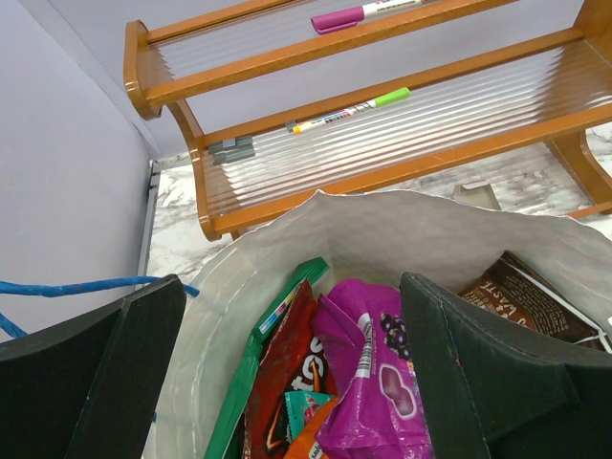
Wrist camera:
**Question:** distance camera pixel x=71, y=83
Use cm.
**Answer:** 50.1 centimetres

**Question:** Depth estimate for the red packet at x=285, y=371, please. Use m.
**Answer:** 0.311 metres

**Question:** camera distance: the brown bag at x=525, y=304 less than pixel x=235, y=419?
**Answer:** no

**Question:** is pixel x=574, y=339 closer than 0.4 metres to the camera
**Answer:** yes

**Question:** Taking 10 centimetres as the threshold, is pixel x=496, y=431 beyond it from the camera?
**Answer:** no

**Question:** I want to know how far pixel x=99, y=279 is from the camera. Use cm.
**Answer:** 49.4 centimetres

